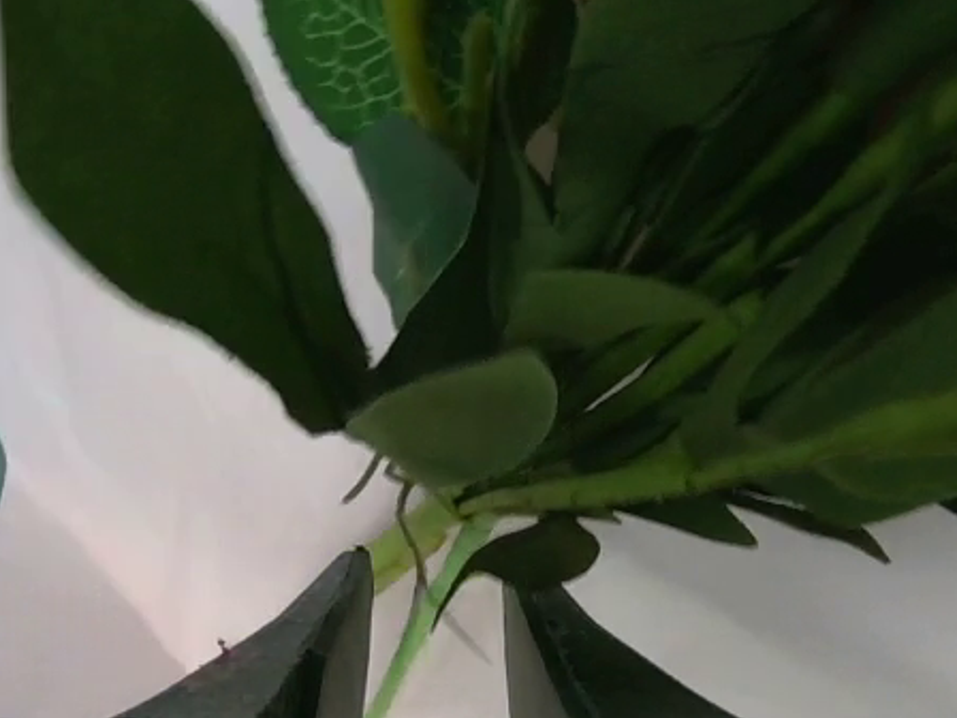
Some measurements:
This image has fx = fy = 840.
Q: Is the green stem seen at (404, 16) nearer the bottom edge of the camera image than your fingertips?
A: no
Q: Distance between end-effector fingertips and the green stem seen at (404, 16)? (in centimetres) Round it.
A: approximately 9 centimetres
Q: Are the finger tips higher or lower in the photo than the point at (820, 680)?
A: higher
